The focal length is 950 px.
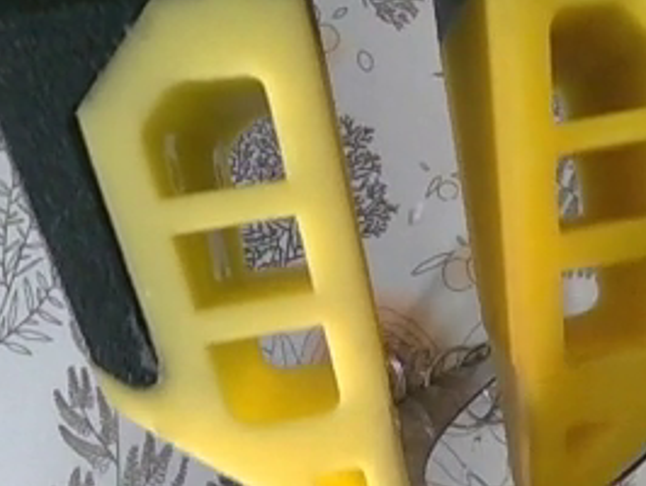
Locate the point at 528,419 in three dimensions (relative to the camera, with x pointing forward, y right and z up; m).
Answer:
(0.090, 0.020, -0.017)

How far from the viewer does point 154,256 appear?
0.08m

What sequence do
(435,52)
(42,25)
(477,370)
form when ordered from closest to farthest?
(42,25), (477,370), (435,52)

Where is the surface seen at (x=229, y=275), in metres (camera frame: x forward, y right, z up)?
(0.091, -0.009, -0.003)

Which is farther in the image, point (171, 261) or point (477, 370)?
point (477, 370)

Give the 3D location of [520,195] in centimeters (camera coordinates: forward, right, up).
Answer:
(8.1, 1.7, 0.4)

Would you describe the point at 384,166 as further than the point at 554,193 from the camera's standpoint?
Yes

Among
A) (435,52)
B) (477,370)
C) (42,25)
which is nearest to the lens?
(42,25)

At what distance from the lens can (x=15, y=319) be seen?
0.867ft

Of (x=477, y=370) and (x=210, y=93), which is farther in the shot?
(x=477, y=370)

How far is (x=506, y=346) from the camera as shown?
90mm

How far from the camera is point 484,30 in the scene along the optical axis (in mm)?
78

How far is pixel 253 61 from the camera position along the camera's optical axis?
7.7 centimetres

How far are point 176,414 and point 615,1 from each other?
53mm

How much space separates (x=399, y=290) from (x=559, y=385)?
0.18 meters

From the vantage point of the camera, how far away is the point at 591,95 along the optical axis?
0.09 metres

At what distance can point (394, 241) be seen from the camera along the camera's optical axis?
27.1 cm

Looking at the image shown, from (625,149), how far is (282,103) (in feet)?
0.10

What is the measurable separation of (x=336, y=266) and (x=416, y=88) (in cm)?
20.4

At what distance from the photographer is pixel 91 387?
0.859 ft

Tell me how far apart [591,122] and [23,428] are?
21.5cm

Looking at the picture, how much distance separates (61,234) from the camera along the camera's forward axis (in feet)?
0.27
